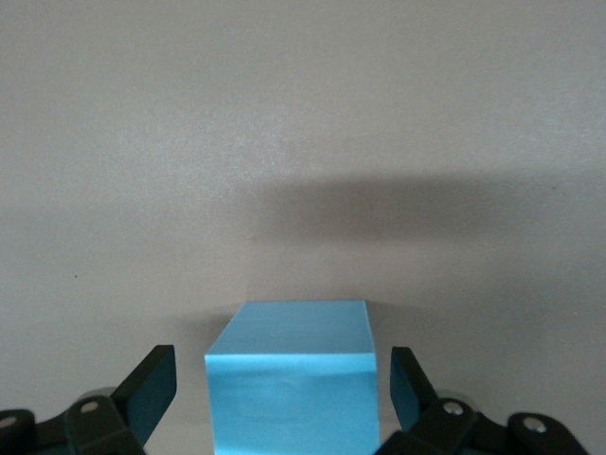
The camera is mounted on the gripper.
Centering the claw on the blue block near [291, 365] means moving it 0.2 inches to the right and 0.9 inches up.
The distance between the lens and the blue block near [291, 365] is 4.7 inches.
